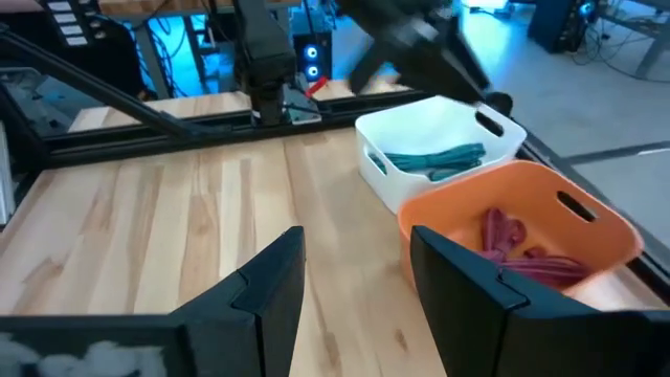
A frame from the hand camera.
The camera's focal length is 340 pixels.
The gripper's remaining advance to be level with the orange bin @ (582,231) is 0.225 meters.
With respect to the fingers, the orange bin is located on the right.
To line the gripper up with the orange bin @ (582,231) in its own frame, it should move 0.255 meters to the right and 0.116 meters down.
